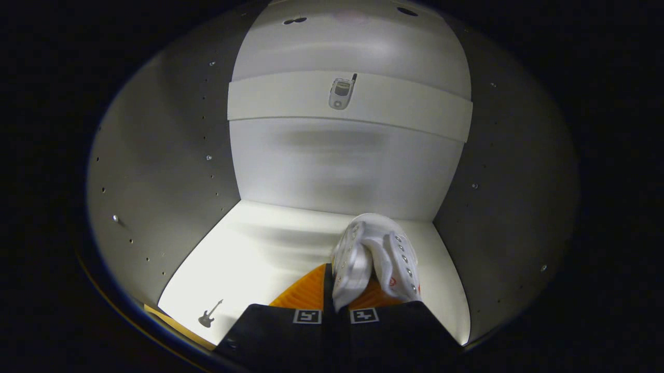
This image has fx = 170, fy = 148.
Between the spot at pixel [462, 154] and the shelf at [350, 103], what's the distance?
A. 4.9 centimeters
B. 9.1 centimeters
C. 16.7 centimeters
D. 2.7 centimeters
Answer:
C.
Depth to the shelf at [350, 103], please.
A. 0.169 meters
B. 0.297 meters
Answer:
A.
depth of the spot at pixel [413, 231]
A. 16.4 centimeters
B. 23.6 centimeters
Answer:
B.
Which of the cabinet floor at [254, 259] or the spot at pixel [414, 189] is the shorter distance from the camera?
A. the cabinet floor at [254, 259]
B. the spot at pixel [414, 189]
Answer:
A.
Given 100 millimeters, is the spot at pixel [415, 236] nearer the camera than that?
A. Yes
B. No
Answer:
B.
